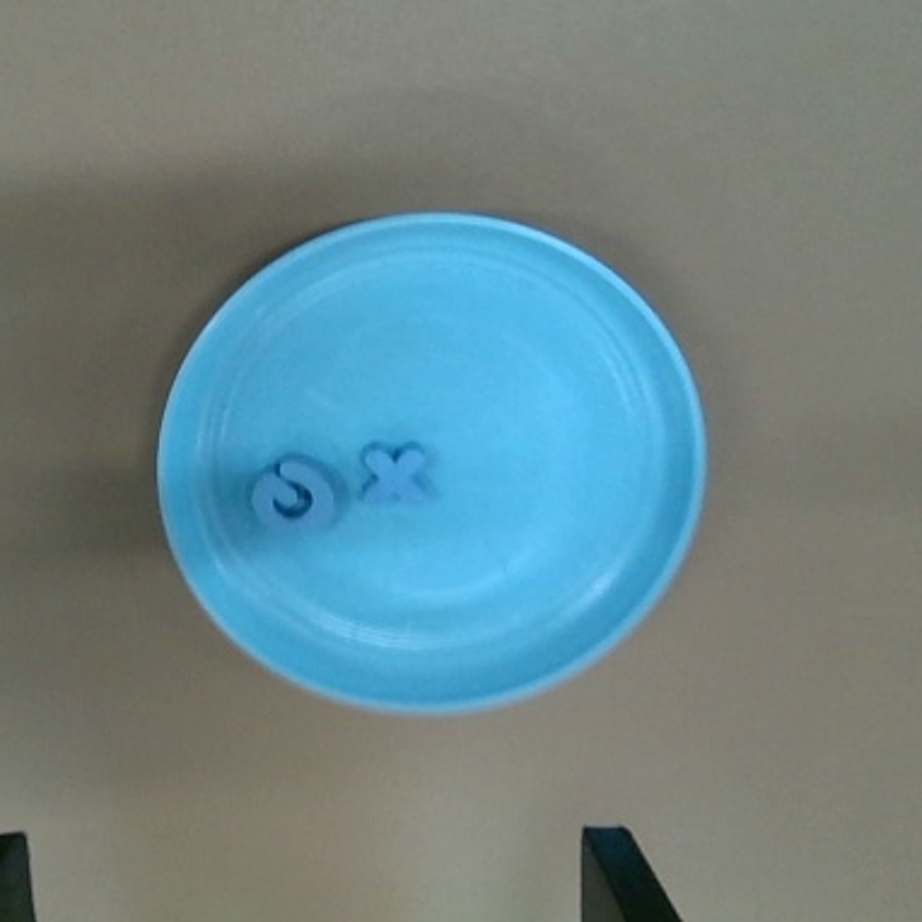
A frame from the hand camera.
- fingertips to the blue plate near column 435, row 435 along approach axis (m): 0.194
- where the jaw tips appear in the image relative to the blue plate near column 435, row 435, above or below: below
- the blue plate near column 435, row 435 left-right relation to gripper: right
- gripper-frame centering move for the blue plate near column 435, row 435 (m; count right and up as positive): 0.038, 0.064
